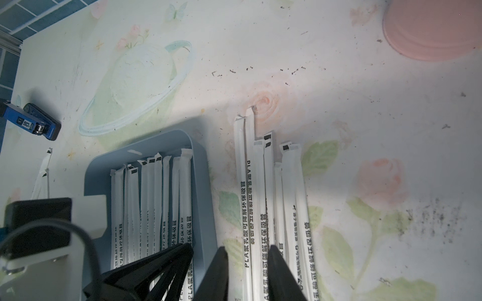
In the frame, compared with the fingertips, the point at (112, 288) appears lower.
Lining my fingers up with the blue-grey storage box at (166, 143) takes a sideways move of 106 millimeters left.
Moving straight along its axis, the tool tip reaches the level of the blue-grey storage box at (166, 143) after 154 millimeters.
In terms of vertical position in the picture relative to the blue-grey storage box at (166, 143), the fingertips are further down.
